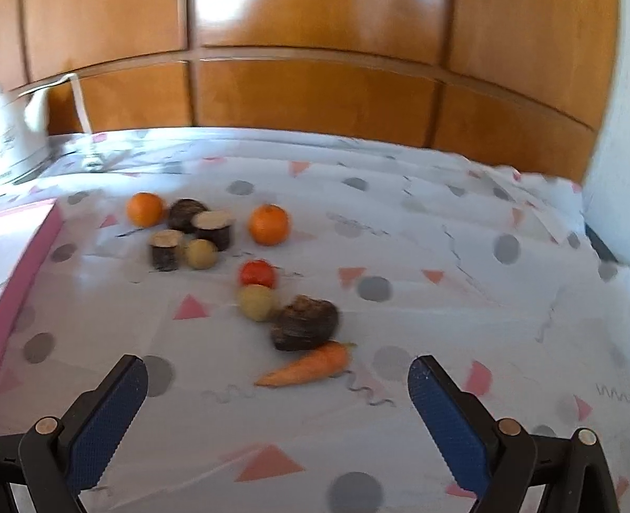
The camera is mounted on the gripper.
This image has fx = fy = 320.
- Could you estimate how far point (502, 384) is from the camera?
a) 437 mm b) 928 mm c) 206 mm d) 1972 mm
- c
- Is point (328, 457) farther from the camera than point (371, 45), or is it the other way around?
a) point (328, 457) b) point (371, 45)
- b
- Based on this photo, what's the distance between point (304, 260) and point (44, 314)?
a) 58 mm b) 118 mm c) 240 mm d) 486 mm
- c
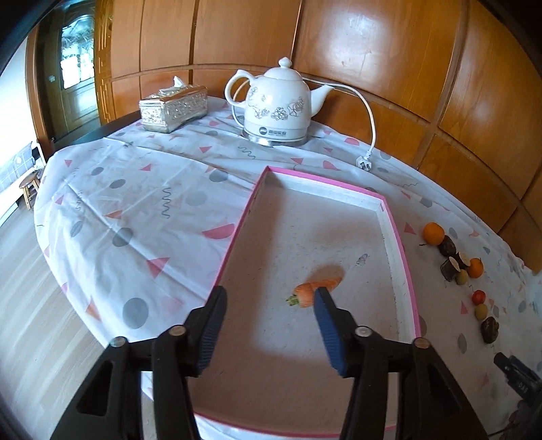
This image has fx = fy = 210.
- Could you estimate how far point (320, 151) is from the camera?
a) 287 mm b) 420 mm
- b
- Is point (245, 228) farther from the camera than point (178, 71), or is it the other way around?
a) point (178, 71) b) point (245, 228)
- a
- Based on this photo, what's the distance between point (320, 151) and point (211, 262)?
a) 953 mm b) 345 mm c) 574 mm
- b
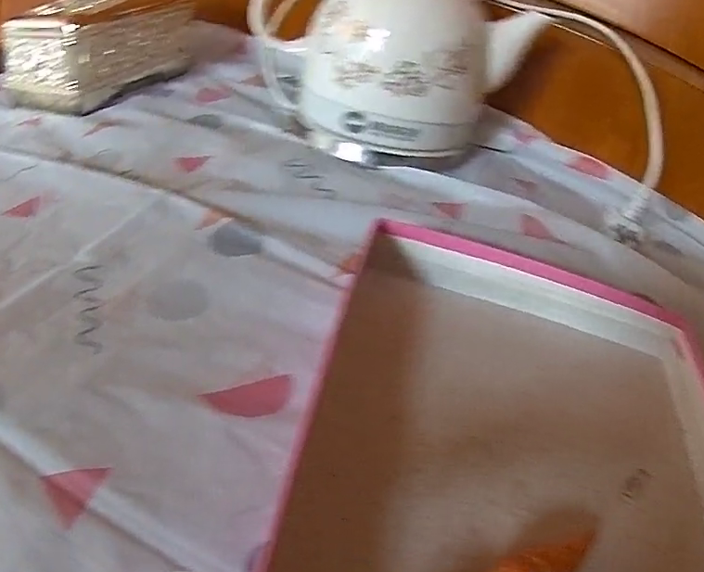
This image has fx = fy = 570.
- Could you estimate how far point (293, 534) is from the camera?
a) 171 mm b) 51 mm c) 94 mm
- a
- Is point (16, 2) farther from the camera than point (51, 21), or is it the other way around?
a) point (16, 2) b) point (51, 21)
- a
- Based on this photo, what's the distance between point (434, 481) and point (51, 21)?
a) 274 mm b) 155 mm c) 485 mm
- c
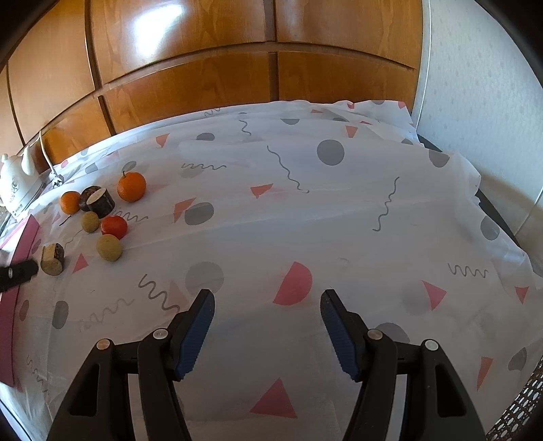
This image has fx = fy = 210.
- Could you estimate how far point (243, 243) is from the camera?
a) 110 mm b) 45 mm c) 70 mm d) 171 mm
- d
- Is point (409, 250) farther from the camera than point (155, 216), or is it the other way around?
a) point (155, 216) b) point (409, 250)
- a
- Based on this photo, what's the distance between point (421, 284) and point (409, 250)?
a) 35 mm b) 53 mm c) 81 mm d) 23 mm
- a
